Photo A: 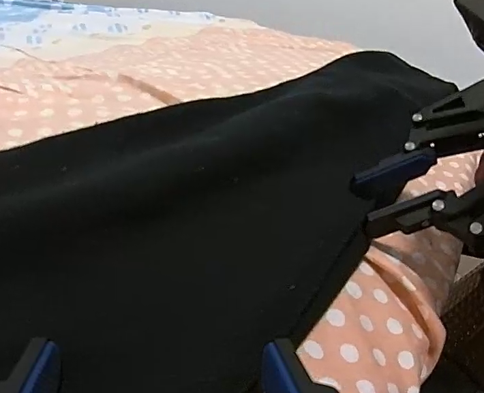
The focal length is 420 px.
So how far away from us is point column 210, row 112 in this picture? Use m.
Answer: About 0.261 m
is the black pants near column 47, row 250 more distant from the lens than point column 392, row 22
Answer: Nope
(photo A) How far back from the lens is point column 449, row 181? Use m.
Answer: About 0.347 m
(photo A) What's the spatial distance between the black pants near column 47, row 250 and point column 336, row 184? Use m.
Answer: About 0.175 m
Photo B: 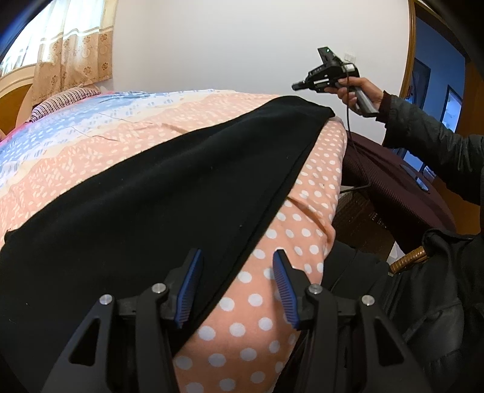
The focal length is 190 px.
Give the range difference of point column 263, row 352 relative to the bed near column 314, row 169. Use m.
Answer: About -0.166 m
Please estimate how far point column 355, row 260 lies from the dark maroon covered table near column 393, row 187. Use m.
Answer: About 0.236 m
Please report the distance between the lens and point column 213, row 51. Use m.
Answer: About 1.111 m
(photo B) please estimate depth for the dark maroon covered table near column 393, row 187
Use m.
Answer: About 0.314 m
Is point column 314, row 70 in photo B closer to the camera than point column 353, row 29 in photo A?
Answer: Yep
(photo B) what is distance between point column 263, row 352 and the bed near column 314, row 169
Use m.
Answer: About 0.244 m
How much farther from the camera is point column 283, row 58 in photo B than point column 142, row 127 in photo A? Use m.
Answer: 0.714 m
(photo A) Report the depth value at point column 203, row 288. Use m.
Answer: About 0.161 m
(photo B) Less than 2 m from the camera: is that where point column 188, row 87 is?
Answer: Yep
